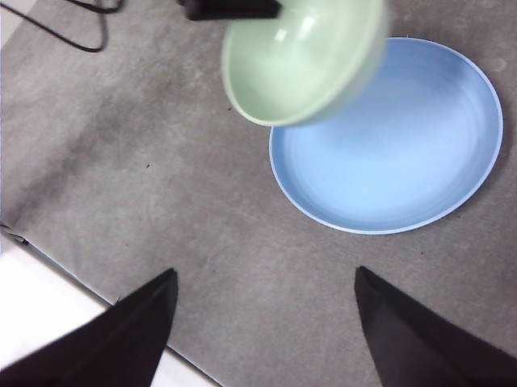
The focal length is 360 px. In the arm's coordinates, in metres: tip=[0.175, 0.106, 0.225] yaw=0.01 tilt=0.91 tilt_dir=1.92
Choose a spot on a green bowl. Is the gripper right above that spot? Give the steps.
Green bowl: at (296, 64)
Going straight down, the gripper lands at: (366, 337)
Error right in the picture ≈ -0.015 m
Error up in the picture ≈ 0.197 m
Picture right, in the arm's axes = (cos(yaw), sin(yaw)) = (cos(0.01), sin(0.01)) = (1.000, 0.010)
Picture up, in the arm's axes = (-sin(yaw), cos(yaw)) = (-0.010, 1.000)
Move = error right × picture right + error up × picture up = -0.015 × (1.000, 0.010) + 0.197 × (-0.010, 1.000) = (-0.017, 0.197) m
Target = tip + move = (0.175, 0.106) + (-0.017, 0.197) = (0.158, 0.303) m
Distance to move = √((-0.017)² + 0.197²) = 0.198 m
Lined up (within 0.02 m)? 0.198 ≥ 0.02, so no
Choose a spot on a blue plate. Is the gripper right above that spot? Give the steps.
Blue plate: at (393, 163)
Going straight down, the gripper lands at: (366, 337)
Error right in the picture ≈ 0.043 m
Error up in the picture ≈ 0.147 m
Picture right, in the arm's axes = (cos(yaw), sin(yaw)) = (cos(0.01), sin(0.01)) = (1.000, 0.010)
Picture up, in the arm's axes = (-sin(yaw), cos(yaw)) = (-0.010, 1.000)
Move = error right × picture right + error up × picture up = 0.043 × (1.000, 0.010) + 0.147 × (-0.010, 1.000) = (0.042, 0.147) m
Target = tip + move = (0.175, 0.106) + (0.042, 0.147) = (0.217, 0.253) m
Distance to move = √(0.042² + 0.147²) = 0.153 m
Lined up (within 0.02 m)? 0.153 ≥ 0.02, so no
